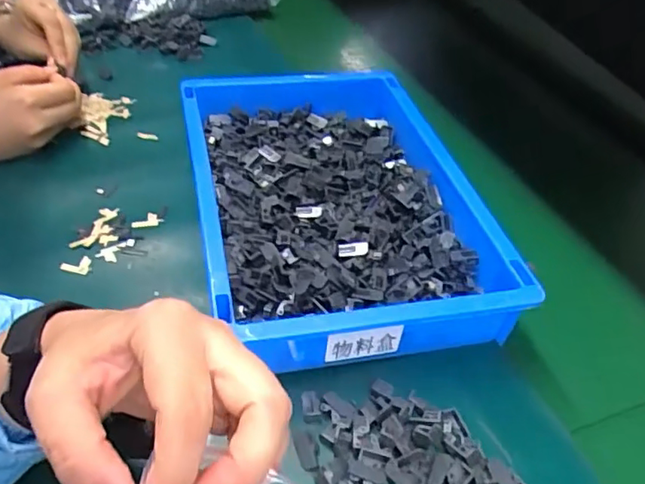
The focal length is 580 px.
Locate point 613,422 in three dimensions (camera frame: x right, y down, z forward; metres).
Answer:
(0.192, 0.119, 0.391)

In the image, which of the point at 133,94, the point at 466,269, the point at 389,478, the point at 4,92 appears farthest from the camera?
the point at 133,94

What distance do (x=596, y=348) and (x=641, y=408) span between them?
0.054m

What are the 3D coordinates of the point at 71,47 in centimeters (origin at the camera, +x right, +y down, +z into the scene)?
(-27.1, -20.9, 60.8)

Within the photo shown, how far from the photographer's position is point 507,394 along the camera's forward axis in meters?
0.384

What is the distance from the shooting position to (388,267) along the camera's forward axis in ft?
1.341

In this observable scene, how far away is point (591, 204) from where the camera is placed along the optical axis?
2.248ft

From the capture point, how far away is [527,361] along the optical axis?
41.7 cm

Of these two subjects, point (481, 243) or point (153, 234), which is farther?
point (153, 234)

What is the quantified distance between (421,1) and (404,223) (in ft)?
2.180

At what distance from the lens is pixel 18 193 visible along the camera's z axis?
503mm

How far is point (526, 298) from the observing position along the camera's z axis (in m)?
0.371

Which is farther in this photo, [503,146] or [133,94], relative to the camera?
[503,146]

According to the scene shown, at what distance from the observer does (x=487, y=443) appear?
0.354 meters

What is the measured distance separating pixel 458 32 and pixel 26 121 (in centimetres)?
76.2

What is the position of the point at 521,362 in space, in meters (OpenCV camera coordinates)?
(0.140, 0.085, 0.414)

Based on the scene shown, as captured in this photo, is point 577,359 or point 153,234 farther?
point 153,234

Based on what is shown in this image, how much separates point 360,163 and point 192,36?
1.179ft

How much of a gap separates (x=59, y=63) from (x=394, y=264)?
42.5 centimetres

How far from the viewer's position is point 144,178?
548 millimetres

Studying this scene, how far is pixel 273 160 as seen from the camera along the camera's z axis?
0.498 metres

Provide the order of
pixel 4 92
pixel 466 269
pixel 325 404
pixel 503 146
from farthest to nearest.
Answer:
pixel 503 146 → pixel 4 92 → pixel 466 269 → pixel 325 404

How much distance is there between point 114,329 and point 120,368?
1.5 centimetres
